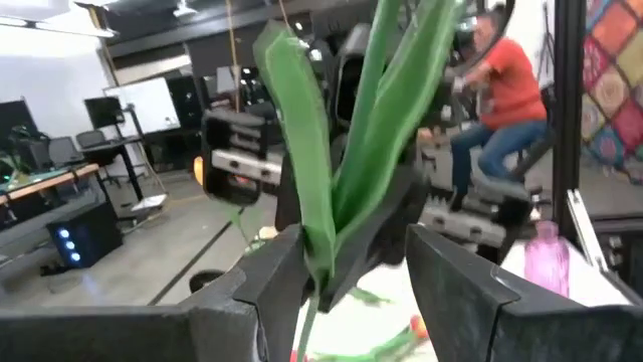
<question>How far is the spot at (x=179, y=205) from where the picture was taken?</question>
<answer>The camera is 4.42 m from the spot at (x=179, y=205).</answer>
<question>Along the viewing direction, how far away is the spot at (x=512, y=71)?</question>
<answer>2.00 m.</answer>
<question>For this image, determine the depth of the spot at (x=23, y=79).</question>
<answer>The spot at (x=23, y=79) sits about 3.90 m away.</answer>
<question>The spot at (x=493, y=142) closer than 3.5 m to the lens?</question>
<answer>yes</answer>
